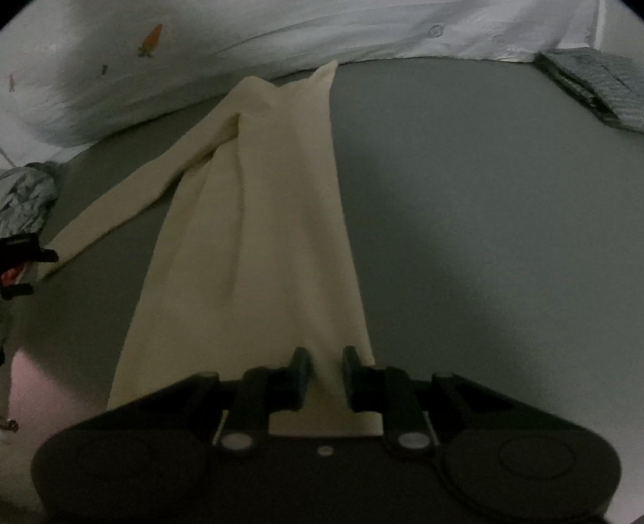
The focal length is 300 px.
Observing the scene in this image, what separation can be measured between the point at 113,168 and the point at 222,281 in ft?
1.384

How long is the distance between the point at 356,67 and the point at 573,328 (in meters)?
0.484

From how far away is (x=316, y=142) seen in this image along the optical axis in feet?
0.941

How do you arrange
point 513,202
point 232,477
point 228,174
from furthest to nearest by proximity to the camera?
point 228,174
point 513,202
point 232,477

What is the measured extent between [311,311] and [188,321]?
82mm

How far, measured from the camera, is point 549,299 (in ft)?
0.540

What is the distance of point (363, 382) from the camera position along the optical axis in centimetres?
9.6

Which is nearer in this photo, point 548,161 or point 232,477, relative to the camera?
point 232,477

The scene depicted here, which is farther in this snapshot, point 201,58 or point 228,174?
point 201,58

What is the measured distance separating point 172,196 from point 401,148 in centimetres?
25.0

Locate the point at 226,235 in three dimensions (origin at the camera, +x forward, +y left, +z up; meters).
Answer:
(0.226, 0.075, 0.021)

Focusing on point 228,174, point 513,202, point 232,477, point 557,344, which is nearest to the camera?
point 232,477

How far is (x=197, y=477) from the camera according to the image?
0.130 ft

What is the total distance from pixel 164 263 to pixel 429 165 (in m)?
0.254

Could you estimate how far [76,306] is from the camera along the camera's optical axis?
0.842 ft

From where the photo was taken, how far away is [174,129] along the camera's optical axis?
433mm

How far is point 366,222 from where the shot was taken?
23.2 cm

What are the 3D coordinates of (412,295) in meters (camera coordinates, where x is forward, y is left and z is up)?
(0.190, -0.059, -0.022)

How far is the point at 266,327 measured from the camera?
6.66 inches

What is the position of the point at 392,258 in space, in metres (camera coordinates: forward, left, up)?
(0.209, -0.050, 0.002)

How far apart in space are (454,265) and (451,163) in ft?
0.375

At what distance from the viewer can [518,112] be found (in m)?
0.291
